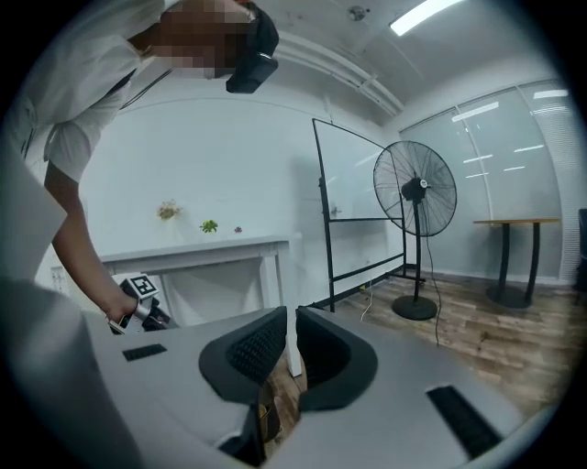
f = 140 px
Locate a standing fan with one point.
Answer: column 415, row 192
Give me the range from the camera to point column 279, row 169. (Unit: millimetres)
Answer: About 1166 millimeters
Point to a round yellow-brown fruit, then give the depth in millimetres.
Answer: This photo doesn't show any round yellow-brown fruit.
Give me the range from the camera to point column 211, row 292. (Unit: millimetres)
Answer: About 905 millimeters
